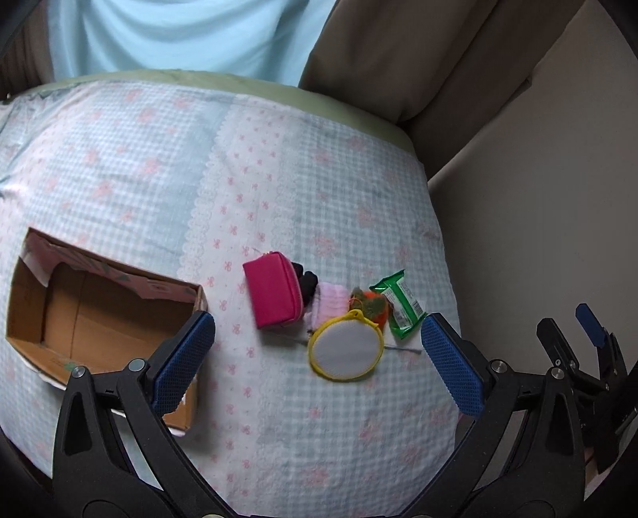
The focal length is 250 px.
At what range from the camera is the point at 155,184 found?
0.36 m

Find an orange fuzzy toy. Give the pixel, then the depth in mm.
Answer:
[369,305], 347 mm

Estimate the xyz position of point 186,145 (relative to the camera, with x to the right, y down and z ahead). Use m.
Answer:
(-0.266, -0.197, 0.411)

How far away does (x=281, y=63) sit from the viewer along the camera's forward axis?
707mm

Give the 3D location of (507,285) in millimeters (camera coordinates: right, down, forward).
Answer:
(482, 106, 490)

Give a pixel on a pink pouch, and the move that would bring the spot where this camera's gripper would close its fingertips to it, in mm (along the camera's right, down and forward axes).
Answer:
(275, 297), offset (-58, 35, 184)

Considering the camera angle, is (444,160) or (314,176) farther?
(444,160)

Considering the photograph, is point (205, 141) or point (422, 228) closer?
point (205, 141)

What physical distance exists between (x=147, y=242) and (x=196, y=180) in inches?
5.61

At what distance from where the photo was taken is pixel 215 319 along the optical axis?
32.2cm

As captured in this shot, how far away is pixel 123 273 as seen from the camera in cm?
22.2

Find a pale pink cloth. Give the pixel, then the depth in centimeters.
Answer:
(329, 301), 34.6 centimeters

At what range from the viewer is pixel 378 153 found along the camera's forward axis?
1.906 ft

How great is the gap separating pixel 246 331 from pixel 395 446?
0.33m

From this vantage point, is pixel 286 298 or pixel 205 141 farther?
pixel 205 141

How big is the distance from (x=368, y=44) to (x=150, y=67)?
82.9 centimetres

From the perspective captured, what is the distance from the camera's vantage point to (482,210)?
60.4 centimetres

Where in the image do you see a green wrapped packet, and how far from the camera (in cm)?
[399, 305], 38.0 cm

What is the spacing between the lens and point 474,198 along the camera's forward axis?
63.9 cm

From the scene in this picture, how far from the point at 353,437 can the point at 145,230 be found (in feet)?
1.54

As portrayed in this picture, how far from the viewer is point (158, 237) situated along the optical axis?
13.11 inches

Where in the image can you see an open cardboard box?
(100, 319)

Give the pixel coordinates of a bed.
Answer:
(279, 458)
